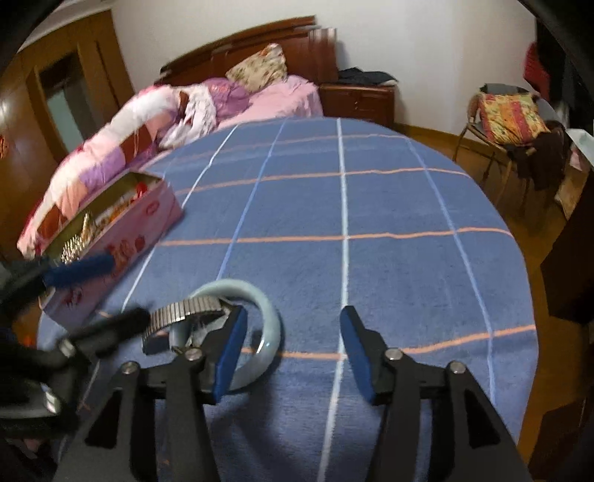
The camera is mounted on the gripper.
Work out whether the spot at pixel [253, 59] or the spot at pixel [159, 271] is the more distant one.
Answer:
spot at pixel [253, 59]
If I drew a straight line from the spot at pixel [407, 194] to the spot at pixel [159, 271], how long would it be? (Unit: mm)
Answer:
239
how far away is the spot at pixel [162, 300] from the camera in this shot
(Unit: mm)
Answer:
163
